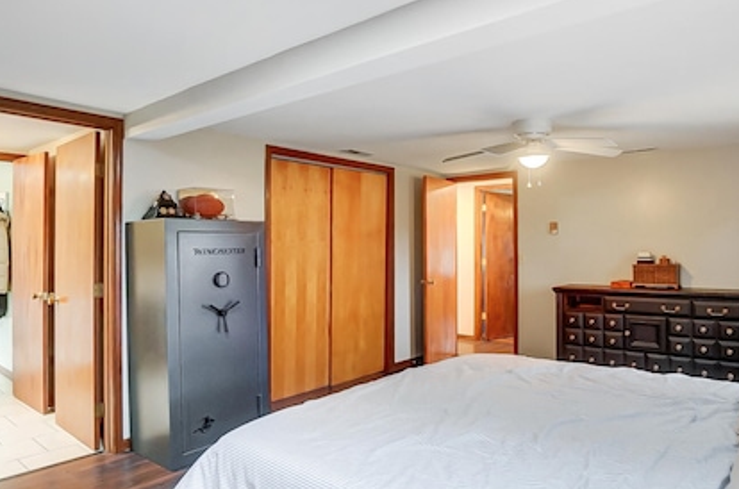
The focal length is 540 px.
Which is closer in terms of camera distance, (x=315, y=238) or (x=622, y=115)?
(x=622, y=115)

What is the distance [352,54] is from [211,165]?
7.07 feet

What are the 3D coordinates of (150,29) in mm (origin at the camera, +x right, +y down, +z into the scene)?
(-858, -841, 2236)

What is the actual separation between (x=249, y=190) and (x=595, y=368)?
2803 mm

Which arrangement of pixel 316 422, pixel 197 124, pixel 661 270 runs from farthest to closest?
pixel 661 270, pixel 197 124, pixel 316 422

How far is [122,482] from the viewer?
306cm

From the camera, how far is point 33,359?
4.46 m

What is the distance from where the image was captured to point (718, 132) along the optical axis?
401 centimetres

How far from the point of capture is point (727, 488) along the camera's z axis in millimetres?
1395

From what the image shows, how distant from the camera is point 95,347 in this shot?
3.58m

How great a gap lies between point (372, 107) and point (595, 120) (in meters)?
1.53

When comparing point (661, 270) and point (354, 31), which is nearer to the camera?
point (354, 31)

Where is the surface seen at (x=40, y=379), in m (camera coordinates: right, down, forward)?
(-2.63, 1.09, 4.37)

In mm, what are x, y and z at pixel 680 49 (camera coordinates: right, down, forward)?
(1366, -850, 2386)

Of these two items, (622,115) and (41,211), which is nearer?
(622,115)

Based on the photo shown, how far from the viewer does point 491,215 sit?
7812 mm

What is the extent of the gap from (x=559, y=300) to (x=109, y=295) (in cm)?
360

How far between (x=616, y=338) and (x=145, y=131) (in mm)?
3911

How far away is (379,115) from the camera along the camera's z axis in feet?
11.8

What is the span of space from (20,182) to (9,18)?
9.92 feet

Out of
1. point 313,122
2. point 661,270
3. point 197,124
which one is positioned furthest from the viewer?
point 661,270

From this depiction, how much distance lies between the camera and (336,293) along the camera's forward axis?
16.4ft

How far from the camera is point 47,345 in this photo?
423 cm
